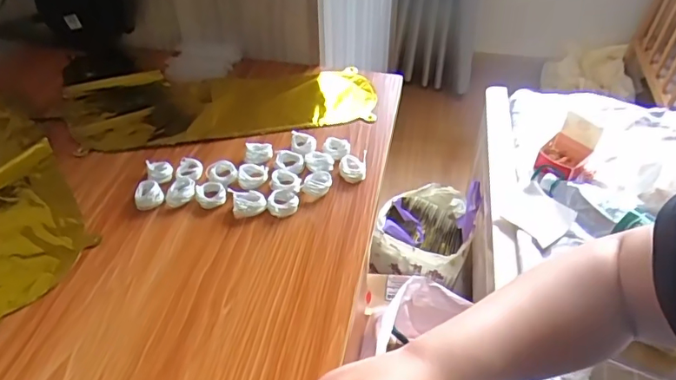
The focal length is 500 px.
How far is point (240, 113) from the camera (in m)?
0.604
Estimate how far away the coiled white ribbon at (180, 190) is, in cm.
49.6
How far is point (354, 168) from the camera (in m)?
0.520
